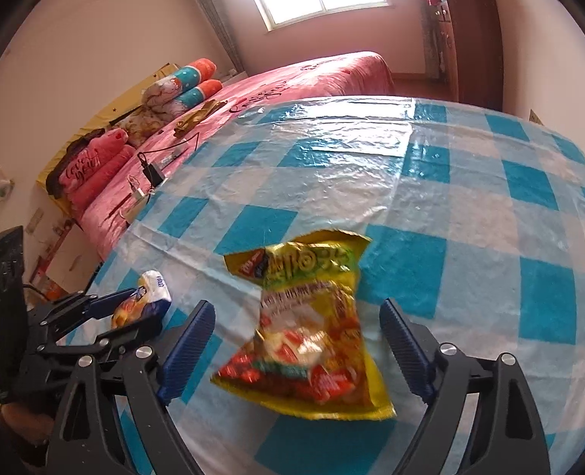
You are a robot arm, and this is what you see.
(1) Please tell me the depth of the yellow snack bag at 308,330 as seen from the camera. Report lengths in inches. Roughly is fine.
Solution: In camera coordinates, the yellow snack bag at 308,330 has a depth of 4 inches.
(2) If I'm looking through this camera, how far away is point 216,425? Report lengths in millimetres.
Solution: Point 216,425 has a depth from the camera of 101 millimetres.
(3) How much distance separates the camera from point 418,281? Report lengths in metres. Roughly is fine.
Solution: Seen from the camera, point 418,281 lies at a depth of 0.12 metres.
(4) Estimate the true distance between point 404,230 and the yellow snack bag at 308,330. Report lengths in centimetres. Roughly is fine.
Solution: The vector from point 404,230 to the yellow snack bag at 308,330 has a length of 9 centimetres.
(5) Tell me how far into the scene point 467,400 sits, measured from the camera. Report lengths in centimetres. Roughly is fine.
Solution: The camera sees point 467,400 at a depth of 7 centimetres.
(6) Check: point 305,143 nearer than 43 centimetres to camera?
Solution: Yep
